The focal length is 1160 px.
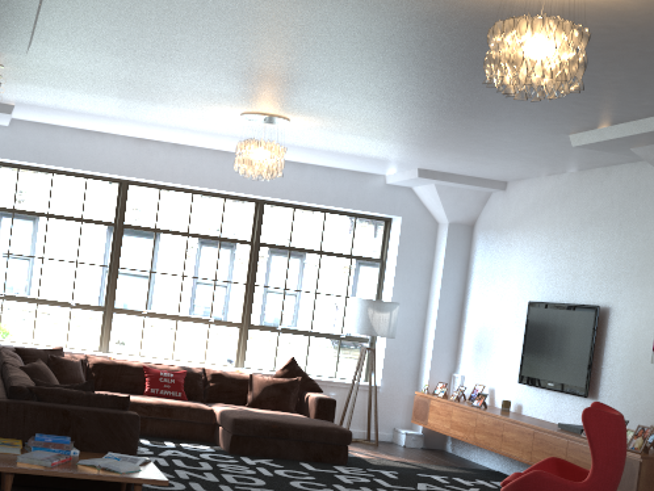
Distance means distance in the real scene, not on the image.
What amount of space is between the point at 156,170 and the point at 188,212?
0.71 m

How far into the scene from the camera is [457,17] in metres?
6.20

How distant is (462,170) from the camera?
1209cm

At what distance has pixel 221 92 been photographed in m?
9.17

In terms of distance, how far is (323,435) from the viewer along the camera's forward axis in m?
10.6

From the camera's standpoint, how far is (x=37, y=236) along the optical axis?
1251 cm

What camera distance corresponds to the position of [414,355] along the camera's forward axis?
13.4 meters

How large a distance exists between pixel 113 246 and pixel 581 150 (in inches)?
208

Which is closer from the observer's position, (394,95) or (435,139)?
(394,95)

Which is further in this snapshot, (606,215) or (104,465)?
(606,215)

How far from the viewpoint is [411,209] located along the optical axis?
528 inches

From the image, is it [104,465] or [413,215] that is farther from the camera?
[413,215]

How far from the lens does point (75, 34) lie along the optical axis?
25.0 feet

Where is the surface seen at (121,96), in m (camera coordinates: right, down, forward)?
(-1.75, -1.27, 9.91)

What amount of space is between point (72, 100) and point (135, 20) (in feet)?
11.7

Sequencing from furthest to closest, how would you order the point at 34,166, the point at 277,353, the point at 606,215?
the point at 277,353 → the point at 34,166 → the point at 606,215

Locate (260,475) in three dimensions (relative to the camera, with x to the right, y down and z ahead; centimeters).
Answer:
(-53, 186, 931)

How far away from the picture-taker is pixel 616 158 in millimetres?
10209

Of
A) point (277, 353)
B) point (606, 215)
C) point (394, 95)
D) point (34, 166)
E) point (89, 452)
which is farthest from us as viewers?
point (277, 353)

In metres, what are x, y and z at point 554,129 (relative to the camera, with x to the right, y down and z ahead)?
(1.73, -0.88, 9.15)

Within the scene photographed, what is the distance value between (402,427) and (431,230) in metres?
2.28

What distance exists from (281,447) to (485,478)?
79.8 inches

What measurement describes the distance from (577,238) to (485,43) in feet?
15.5
